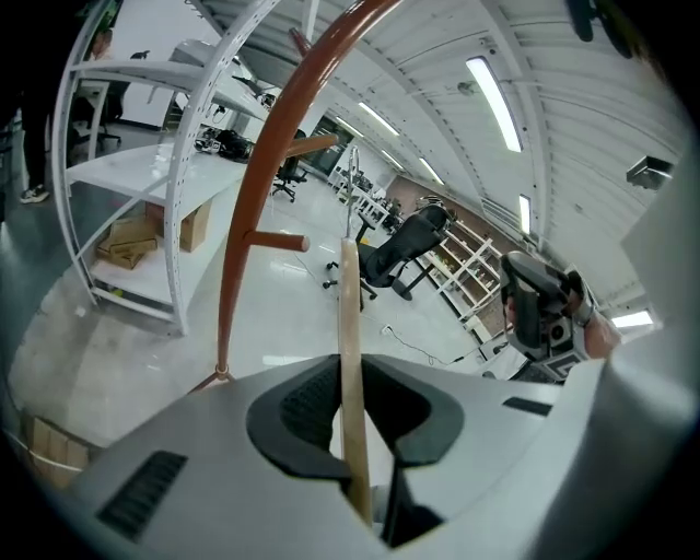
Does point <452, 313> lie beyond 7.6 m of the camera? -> No.
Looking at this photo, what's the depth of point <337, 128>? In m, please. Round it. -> 4.59 m.
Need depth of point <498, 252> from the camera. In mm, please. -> About 3465 mm.
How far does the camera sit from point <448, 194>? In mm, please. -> About 4966 mm from the camera.
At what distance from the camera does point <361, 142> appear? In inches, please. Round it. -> That's 187 in.
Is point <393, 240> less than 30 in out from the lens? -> No.
